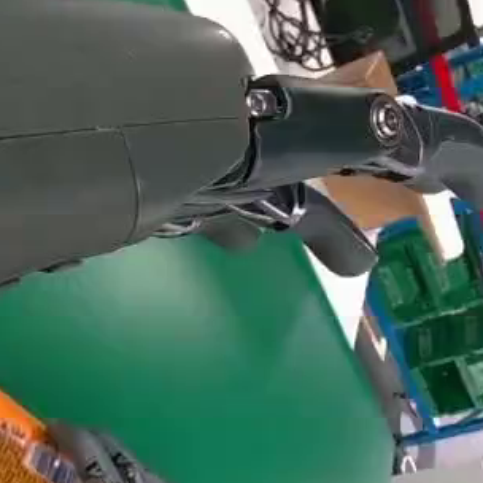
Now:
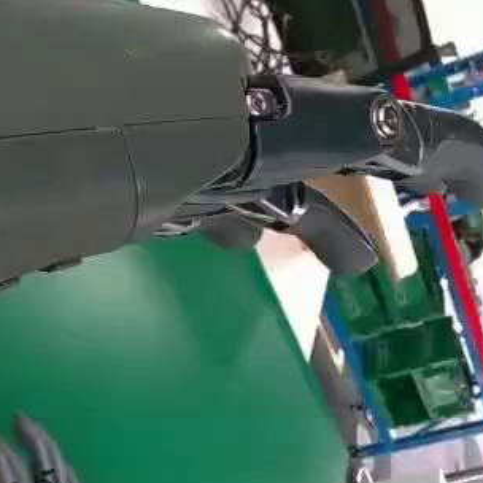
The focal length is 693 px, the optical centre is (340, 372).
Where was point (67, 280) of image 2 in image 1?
[111, 270]
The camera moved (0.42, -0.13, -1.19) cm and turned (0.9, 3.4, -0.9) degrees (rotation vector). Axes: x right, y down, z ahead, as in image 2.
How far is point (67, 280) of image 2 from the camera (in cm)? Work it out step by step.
Match in image 1: (111, 270)
Lens distortion: small
Without the rotation = (111, 270) rotated by (-0.9, -3.4, 0.9) degrees = (67, 275)
Parallax in y = 275 - 280 = -5 px, too small to triangulate
Depth ≈ 50.2 cm
